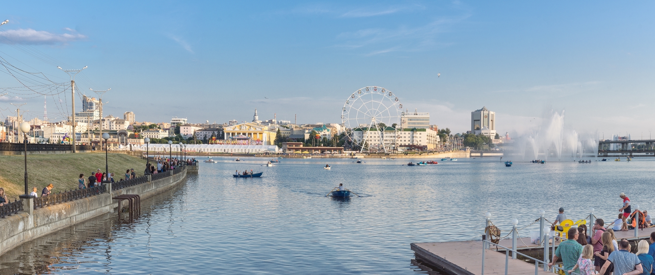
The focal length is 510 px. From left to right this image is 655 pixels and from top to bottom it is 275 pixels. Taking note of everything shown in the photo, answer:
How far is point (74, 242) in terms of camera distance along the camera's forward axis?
23469mm

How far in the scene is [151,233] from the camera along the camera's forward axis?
27.4 m

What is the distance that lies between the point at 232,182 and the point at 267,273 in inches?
2033

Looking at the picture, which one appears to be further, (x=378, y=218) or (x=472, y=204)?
(x=472, y=204)

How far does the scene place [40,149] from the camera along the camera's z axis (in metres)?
55.4

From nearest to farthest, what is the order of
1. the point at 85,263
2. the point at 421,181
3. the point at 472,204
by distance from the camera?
the point at 85,263 → the point at 472,204 → the point at 421,181

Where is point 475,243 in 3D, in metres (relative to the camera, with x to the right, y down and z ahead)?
(6.02, 4.30, 20.69)

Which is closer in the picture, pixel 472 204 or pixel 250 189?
pixel 472 204

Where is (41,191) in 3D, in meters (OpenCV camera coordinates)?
(-19.16, 3.61, 34.09)

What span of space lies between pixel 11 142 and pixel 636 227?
56.6 meters

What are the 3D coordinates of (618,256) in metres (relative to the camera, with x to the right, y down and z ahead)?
(6.44, 2.64, 11.24)

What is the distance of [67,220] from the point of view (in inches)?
1024

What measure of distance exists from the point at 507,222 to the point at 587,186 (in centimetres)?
4402

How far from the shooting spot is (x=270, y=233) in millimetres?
27781

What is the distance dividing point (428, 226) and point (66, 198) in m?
20.4

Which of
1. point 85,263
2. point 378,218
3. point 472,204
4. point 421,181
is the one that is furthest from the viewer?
point 421,181

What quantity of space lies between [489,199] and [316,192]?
18096 millimetres

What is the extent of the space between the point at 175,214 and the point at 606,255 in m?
29.0

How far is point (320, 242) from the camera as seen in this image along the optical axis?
2539cm

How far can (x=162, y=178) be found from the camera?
5134 cm

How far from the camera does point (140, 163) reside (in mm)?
78375

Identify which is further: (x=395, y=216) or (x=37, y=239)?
(x=395, y=216)

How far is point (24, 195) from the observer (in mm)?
21469
